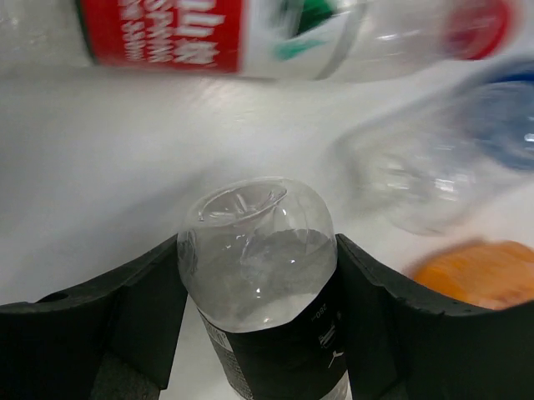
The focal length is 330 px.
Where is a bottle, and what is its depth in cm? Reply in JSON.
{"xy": [259, 247], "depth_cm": 12.7}
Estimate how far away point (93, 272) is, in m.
0.169
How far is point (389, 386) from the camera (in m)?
0.075
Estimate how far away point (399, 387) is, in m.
0.072
